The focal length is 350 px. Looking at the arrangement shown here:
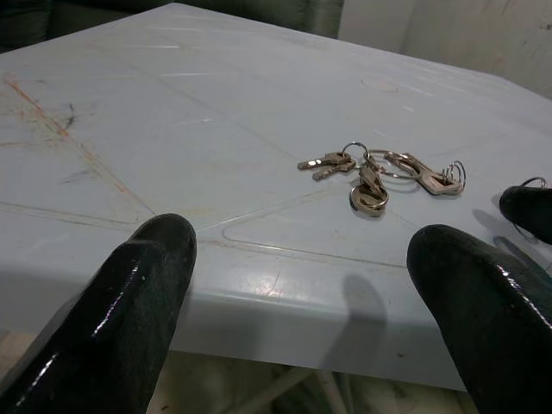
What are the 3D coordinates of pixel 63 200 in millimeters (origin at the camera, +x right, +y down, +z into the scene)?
(-101, -3, 164)

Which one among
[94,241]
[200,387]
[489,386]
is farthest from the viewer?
[200,387]

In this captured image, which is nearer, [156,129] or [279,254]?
[279,254]

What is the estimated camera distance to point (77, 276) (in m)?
0.134

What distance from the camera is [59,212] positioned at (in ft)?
0.514

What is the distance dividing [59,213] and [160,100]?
0.527 ft

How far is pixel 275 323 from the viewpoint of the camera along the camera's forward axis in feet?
0.464

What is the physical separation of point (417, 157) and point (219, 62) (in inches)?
10.54

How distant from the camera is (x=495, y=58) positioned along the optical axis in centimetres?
97.9

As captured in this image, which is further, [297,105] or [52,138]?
[297,105]

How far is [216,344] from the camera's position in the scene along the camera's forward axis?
14.7cm

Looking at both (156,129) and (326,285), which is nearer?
(326,285)

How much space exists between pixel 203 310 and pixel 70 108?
0.629 feet

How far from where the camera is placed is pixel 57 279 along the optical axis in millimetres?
135

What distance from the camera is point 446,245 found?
0.282 ft

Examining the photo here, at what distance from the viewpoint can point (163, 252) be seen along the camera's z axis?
78 millimetres

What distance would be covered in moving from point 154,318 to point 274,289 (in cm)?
7.4

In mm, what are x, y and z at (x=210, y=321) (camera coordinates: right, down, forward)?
(-27, 46, 141)

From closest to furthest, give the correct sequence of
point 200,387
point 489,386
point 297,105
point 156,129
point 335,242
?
point 489,386
point 335,242
point 156,129
point 297,105
point 200,387

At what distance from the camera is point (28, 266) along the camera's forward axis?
13.3cm

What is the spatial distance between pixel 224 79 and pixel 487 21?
1.035m

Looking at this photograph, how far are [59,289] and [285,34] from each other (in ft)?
2.257

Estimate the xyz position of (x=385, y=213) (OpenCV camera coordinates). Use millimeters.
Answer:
(62, 4, 207)
